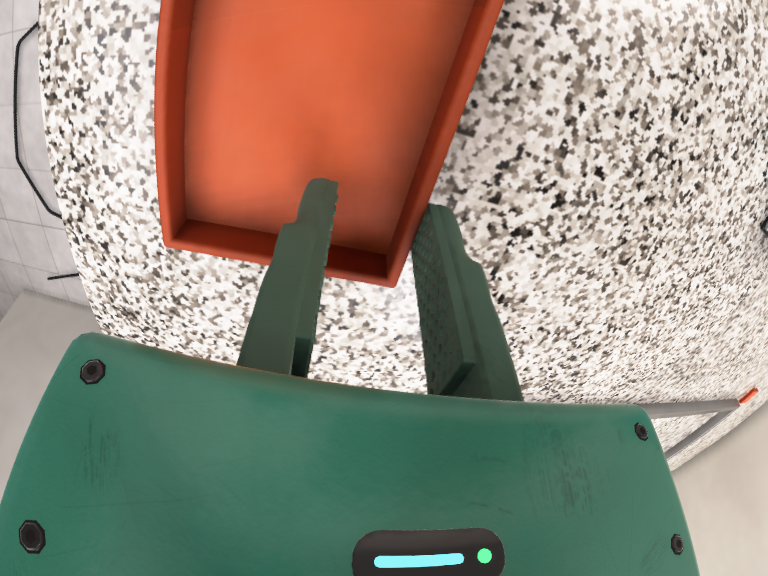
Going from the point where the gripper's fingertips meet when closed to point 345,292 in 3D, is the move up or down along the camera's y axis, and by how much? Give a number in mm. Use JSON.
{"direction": "down", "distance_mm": 38}

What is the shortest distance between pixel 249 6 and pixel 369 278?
11.2cm

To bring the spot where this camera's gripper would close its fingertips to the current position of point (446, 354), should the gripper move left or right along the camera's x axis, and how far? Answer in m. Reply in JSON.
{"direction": "right", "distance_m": 0.018}

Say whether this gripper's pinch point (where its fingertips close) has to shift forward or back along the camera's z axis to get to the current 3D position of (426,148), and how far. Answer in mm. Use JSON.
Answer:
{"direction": "back", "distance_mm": 22}

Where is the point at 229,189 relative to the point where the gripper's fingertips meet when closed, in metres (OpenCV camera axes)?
(-0.060, -0.005, -0.007)

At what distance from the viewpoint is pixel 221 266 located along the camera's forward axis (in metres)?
0.20

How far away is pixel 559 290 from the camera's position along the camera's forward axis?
22.0 centimetres

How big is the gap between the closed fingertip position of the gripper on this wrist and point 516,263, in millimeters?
104

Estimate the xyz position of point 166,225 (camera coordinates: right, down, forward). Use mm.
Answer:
(-85, -24, 124)

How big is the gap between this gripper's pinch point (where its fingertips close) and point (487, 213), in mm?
69

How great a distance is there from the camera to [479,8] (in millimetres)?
83

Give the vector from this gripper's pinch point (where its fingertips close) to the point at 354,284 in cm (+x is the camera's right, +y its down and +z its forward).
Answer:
(-1.4, 3.3, 7.0)

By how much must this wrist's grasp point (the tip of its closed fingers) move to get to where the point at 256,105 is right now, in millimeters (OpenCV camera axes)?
(-42, -30, -29)

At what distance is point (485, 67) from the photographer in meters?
0.13

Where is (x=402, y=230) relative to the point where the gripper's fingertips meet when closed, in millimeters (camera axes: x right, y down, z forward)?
(10, 13, -7)

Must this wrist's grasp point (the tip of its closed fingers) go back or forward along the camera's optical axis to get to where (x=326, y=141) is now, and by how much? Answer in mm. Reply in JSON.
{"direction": "back", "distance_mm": 18}

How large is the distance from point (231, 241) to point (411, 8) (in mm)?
110

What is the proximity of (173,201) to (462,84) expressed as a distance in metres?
0.11

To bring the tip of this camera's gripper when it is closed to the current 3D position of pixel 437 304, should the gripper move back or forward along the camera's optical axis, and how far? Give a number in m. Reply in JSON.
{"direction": "back", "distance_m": 0.043}

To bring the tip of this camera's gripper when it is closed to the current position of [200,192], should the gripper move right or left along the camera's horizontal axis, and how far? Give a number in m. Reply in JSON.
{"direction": "left", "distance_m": 0.073}
